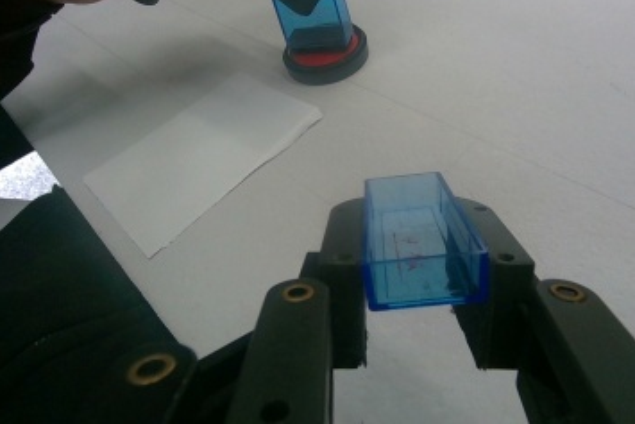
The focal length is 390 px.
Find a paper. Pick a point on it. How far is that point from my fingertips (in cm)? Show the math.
Where the fingertips would meet: at (403, 231), depth ≈ 11.2 cm
Paper: at (160, 185), depth ≈ 26.6 cm
Forward = object depth − fingertip depth = 26.6 − 11.2 = 15.4 cm
Right of the fingertips ≈ -15.5 cm
Down from the fingertips ≈ -2.3 cm
Straight-line distance = √(forward² + right² + down²) = √(15.4² + (-15.5)² + (-2.3)²) = 22.0 cm
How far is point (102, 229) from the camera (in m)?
0.252
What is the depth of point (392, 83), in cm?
28.8
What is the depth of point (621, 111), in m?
0.236
